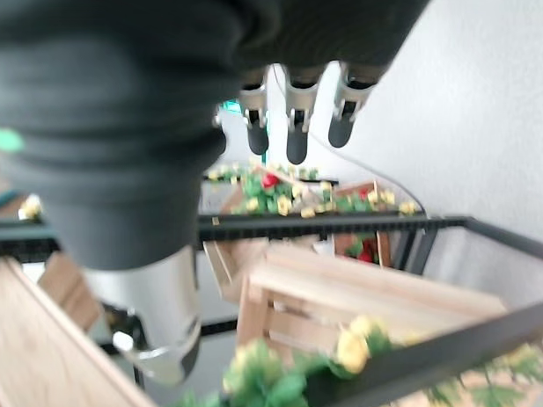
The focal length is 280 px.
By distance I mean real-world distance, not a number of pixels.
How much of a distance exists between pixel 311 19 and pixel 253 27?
0.019 meters

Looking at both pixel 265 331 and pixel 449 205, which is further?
pixel 449 205

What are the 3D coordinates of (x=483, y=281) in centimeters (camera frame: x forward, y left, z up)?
(79.0, -59.0, -21.9)

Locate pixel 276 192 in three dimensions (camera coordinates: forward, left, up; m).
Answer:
(0.914, -0.017, 0.037)

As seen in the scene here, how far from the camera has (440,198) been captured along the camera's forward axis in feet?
2.997

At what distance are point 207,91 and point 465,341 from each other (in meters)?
0.356

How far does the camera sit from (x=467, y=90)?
0.852 meters

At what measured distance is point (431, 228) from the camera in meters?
0.751

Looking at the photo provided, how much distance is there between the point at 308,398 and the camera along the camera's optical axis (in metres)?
0.213

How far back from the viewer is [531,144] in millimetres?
709

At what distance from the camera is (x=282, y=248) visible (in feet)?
1.797

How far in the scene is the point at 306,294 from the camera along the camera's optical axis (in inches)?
16.13

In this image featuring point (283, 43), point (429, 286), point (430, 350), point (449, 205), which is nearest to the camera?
point (283, 43)

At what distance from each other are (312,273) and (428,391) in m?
0.223

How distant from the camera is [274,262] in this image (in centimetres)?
49.4

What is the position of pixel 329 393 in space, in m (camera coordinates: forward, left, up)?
(0.220, -0.047, -0.153)

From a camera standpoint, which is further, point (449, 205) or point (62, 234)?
point (449, 205)

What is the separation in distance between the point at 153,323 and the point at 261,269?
39.3 cm

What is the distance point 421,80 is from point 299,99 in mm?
1038

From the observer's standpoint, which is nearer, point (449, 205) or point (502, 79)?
point (502, 79)

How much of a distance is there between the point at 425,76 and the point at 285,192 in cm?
61.9

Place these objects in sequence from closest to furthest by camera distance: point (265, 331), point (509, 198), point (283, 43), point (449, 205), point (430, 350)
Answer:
1. point (283, 43)
2. point (430, 350)
3. point (265, 331)
4. point (509, 198)
5. point (449, 205)

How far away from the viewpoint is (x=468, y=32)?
0.854m
